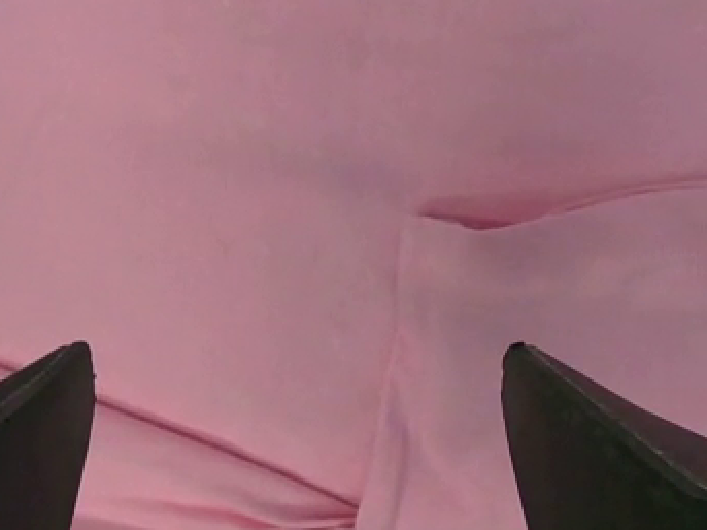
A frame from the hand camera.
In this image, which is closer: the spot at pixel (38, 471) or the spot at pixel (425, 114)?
spot at pixel (38, 471)
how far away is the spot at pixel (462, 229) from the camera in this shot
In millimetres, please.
229
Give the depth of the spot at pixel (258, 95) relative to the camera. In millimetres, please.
234
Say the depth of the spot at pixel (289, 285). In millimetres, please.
250
